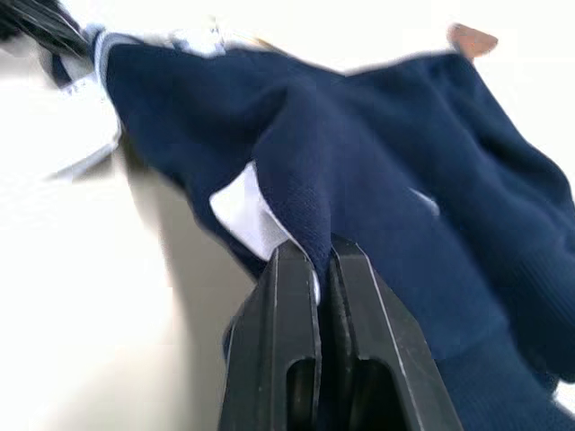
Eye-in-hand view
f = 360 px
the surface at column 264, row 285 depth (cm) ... 7
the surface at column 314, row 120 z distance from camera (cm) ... 11
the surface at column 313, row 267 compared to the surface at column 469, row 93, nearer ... surface at column 313, row 267
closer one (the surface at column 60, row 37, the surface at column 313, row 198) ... surface at column 313, row 198
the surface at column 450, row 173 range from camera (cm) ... 15
